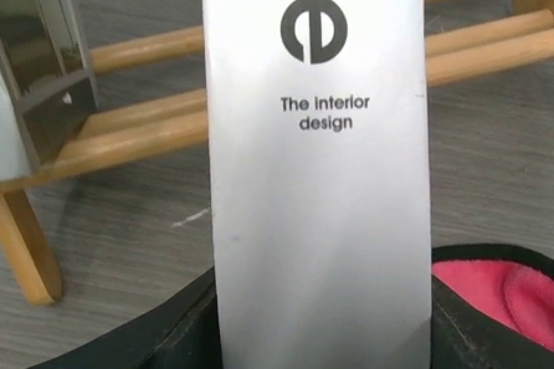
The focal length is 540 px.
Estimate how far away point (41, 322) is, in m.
0.293
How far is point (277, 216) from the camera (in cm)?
10.4
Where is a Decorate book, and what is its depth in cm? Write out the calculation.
Pixel: (324, 219)
Endpoints: (212, 206), (429, 200)
Size in pixels = √((429 - 212)² + (206 - 200)²) = 217 px
Real size ≈ 4.2 cm
Distance = focal length · real size / size in pixels = 540 · 4.2 / 217 = 10.5 cm
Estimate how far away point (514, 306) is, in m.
0.298
